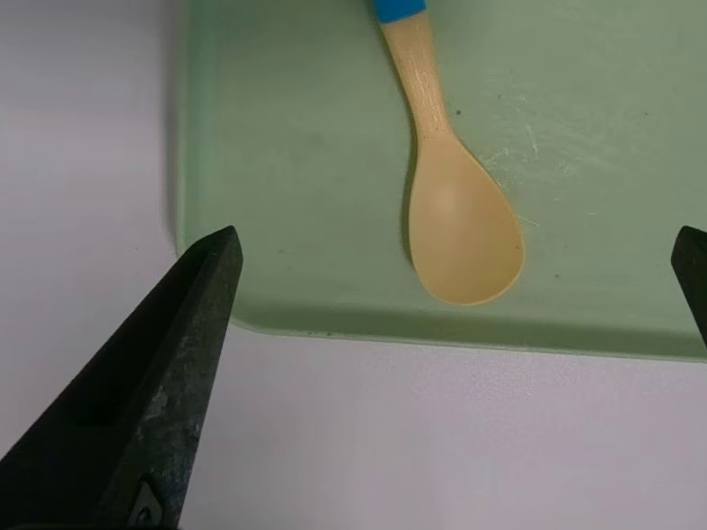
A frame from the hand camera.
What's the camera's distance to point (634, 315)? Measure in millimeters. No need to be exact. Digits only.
240
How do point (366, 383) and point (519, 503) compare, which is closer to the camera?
point (366, 383)
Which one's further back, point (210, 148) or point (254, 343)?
point (254, 343)
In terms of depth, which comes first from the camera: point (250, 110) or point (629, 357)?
point (250, 110)
